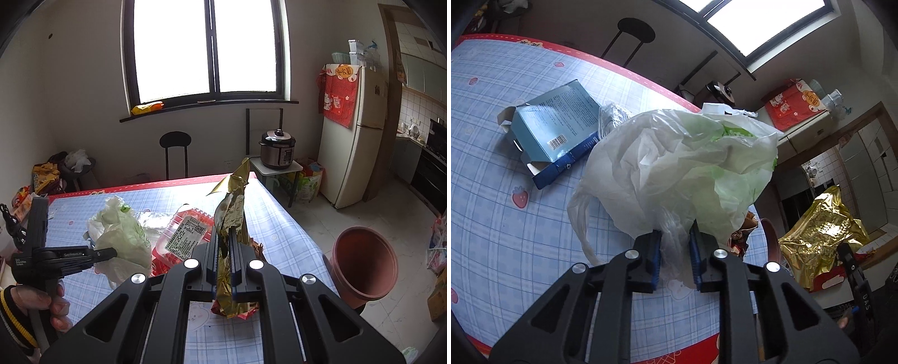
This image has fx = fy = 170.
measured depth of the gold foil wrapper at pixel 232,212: 118 mm
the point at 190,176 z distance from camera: 1557 mm
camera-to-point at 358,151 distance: 1092 mm
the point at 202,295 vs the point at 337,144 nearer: the point at 202,295
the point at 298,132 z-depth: 1566 mm
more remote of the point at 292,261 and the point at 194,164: the point at 194,164
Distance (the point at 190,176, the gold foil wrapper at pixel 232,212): 1474 mm
